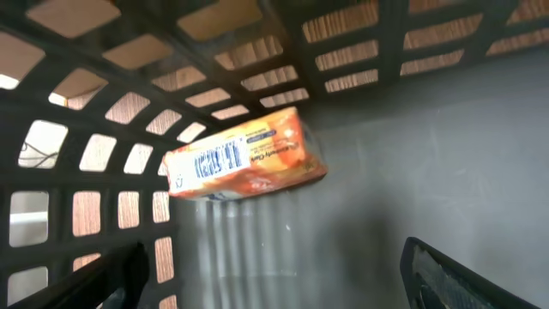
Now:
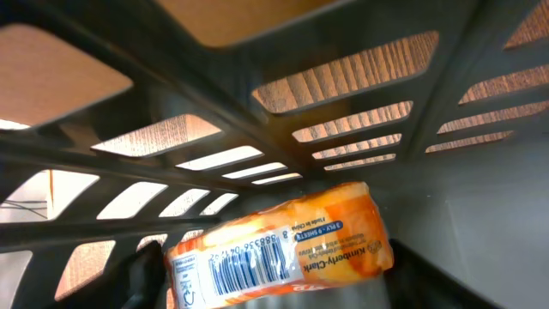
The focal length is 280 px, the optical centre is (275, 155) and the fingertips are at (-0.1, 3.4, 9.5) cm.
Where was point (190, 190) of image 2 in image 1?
[166, 110]
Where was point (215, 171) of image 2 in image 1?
[180, 94]
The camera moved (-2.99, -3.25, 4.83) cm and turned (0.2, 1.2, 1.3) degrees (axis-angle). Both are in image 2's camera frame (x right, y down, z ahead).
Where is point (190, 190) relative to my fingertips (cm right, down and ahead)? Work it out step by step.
Same point in image 1: (166, 110)
Lens distortion: small
With the camera's turn undone = (166, 110) rotated by (-0.2, -1.2, -1.3) degrees = (158, 113)
Shift in y = 113 - 190 = -77 px
Pixels from centre = 113 - 155 = -42 px
Depth = (focal length * move down - pixels from centre * move ahead) / shift = (280 * (-3.25) - (-42) * 4.83) / (-77) = (-910 - (-202.86)) / (-77) = -707.14 / (-77) = 9.2 cm
Right of the camera = (x - centre x) * depth / focal length = (190 - 275) * 9.2 / 280 = -2.8 cm
Down from the camera = (y - centre y) * depth / focal length = (190 - 155) * 9.2 / 280 = 1.1 cm
Offset = (right, down, depth) - fingertips = (-2.8, 1.1, 9.2) - (-0.1, 3.4, 9.5) = (-2.7, -2.3, -0.3) cm
Between the fingers? no
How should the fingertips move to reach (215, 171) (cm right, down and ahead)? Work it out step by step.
Same point in image 1: (180, 94)
Lens distortion: small
With the camera's turn undone = (180, 94) rotated by (-0.2, -1.2, -1.3) degrees = (172, 97)
Shift in y = 97 - 171 = -74 px
Pixels from centre = 97 - 155 = -58 px
Depth = (focal length * move down - pixels from centre * move ahead) / shift = (280 * (-3.25) - (-58) * 4.83) / (-74) = (-910 - (-280.14)) / (-74) = -629.86 / (-74) = 8.5 cm
Right of the camera = (x - centre x) * depth / focal length = (215 - 275) * 8.5 / 280 = -1.8 cm
Down from the camera = (y - centre y) * depth / focal length = (171 - 155) * 8.5 / 280 = 0.5 cm
Offset = (right, down, depth) - fingertips = (-1.8, 0.5, 8.5) - (-0.1, 3.4, 9.5) = (-1.7, -2.9, -1.0) cm
Between the fingers? no
